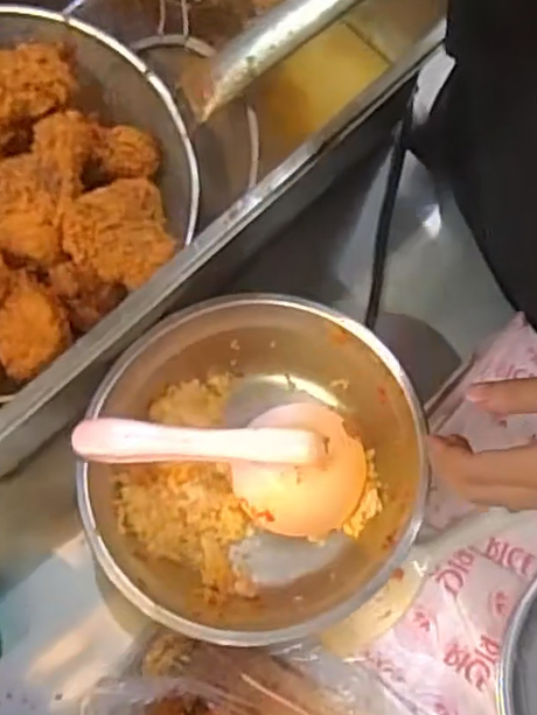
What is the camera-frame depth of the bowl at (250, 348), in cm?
54.7
